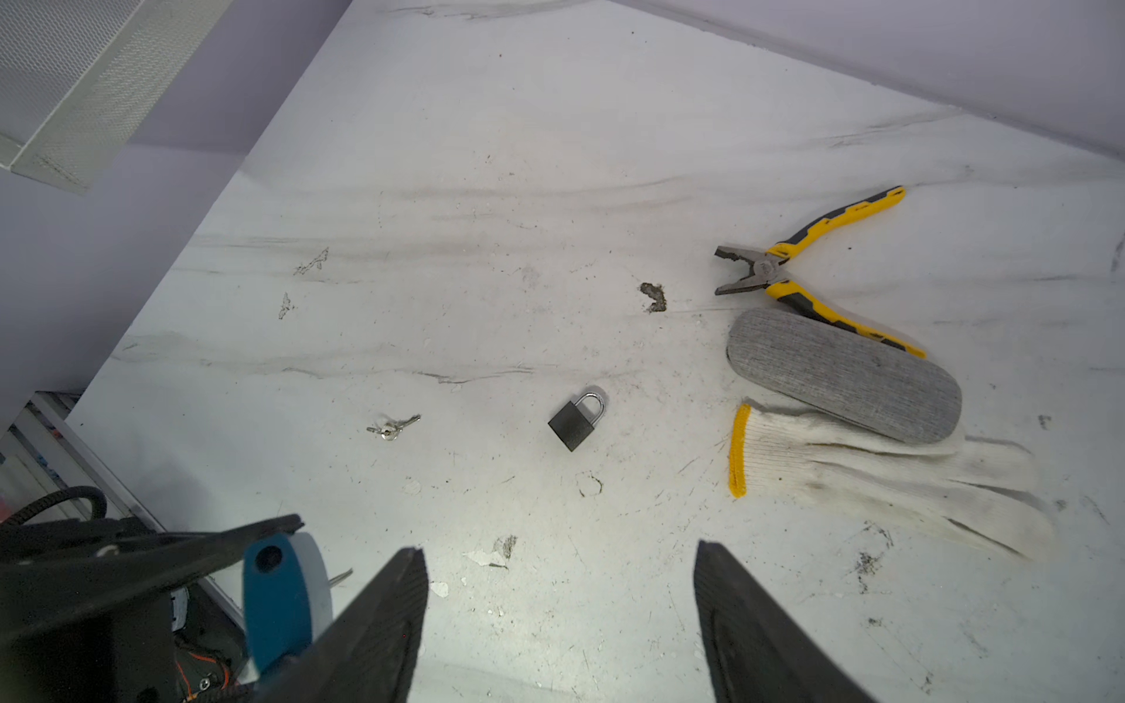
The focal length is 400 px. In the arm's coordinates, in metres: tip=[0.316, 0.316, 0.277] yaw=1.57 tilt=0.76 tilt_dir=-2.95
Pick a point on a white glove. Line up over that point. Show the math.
White glove: at (806, 457)
Going straight down, the gripper lands at: (606, 487)
Offset right in the image ≈ 0.156 m
Offset up in the image ≈ 0.022 m
Image right, in the arm's axes = (cos(yaw), sin(yaw)) = (cos(1.57), sin(1.57)) = (0.001, 1.000)
Image up, in the arm's axes = (-sin(yaw), cos(yaw)) = (-1.000, 0.001)
Move = offset right × image right + offset up × image up = 0.156 × (0.001, 1.000) + 0.022 × (-1.000, 0.001) = (-0.022, 0.156) m
Target = tip + move = (0.316, 0.316) + (-0.022, 0.156) = (0.294, 0.472) m
Length of the move = √((-0.022)² + 0.156²) = 0.158 m
Lined up before the move (within 0.02 m)? 0.158 ≥ 0.02, so no
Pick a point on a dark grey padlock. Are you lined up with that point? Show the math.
Dark grey padlock: at (572, 426)
Going straight down, the gripper lands at: (606, 487)
Offset right in the image ≈ -0.027 m
Offset up in the image ≈ 0.048 m
Image right, in the arm's axes = (cos(yaw), sin(yaw)) = (cos(1.57), sin(1.57)) = (0.001, 1.000)
Image up, in the arm's axes = (-sin(yaw), cos(yaw)) = (-1.000, 0.001)
Move = offset right × image right + offset up × image up = -0.027 × (0.001, 1.000) + 0.048 × (-1.000, 0.001) = (-0.048, -0.027) m
Target = tip + move = (0.316, 0.316) + (-0.048, -0.027) = (0.268, 0.289) m
Length of the move = √((-0.048)² + (-0.027)²) = 0.055 m
Lined up (within 0.02 m)? 0.055 ≥ 0.02, so no
